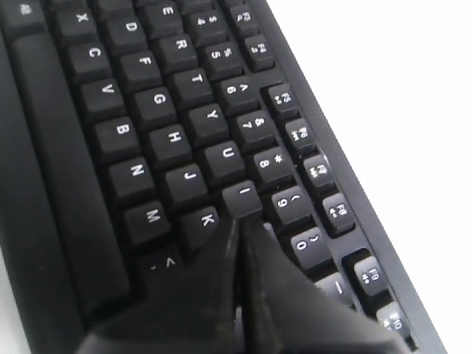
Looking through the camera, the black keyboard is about 149 mm away.
